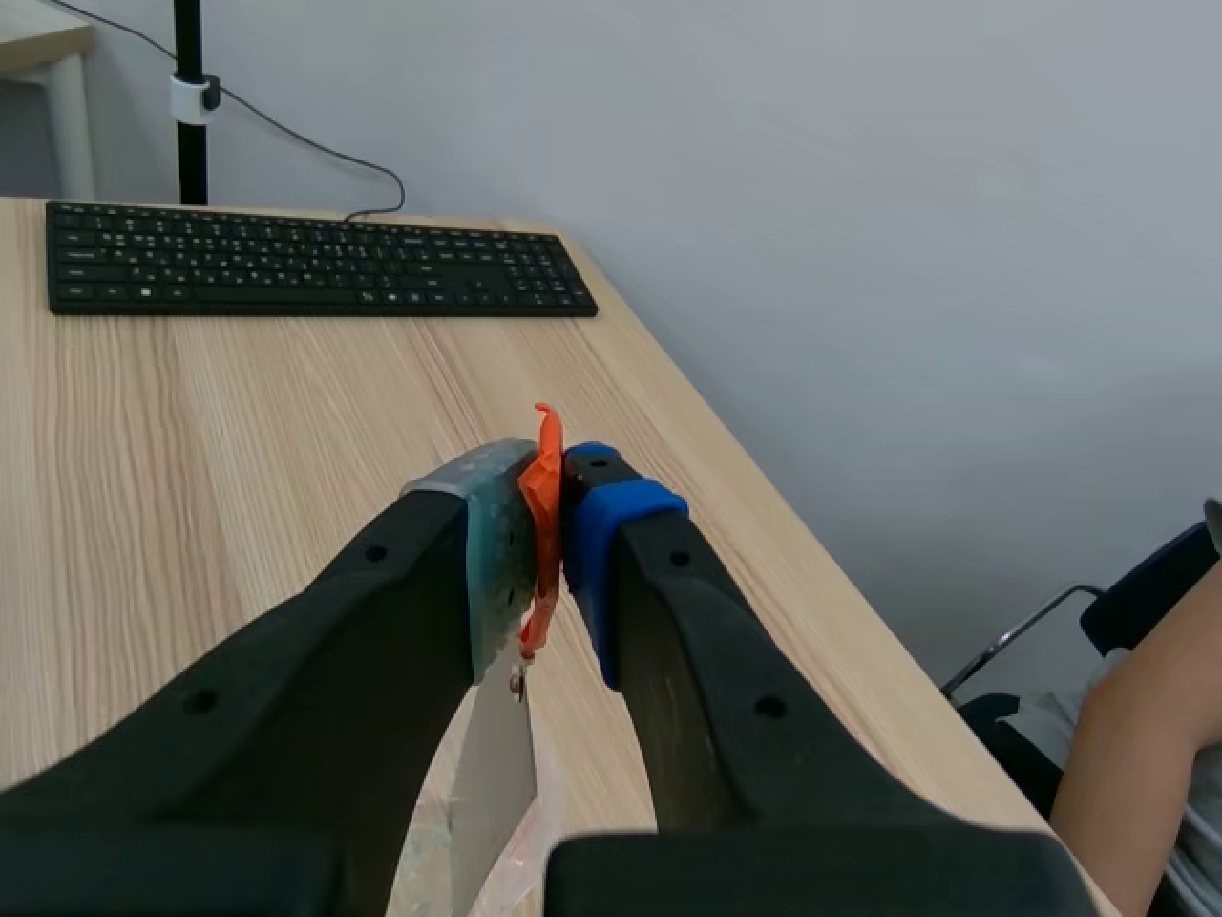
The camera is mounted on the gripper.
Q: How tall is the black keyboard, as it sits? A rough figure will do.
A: 2 cm.
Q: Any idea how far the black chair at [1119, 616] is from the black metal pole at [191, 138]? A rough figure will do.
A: 100 cm.
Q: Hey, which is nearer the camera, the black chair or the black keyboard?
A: The black keyboard.
